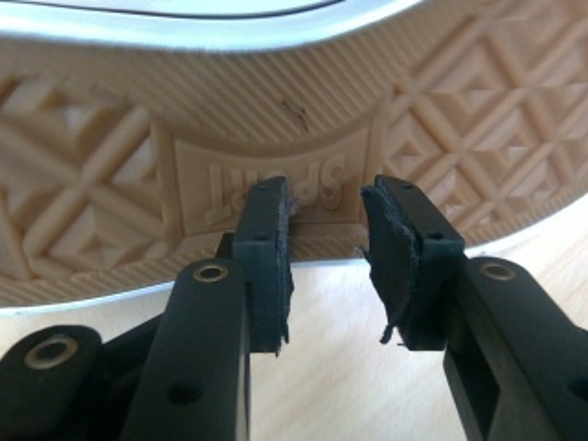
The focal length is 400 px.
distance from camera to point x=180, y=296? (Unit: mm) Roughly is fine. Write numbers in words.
sixty-nine millimetres
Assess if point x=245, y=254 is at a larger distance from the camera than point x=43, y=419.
yes
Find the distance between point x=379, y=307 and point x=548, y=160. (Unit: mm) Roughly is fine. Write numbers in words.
eighty-four millimetres
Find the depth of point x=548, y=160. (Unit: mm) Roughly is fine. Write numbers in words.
one hundred forty-three millimetres
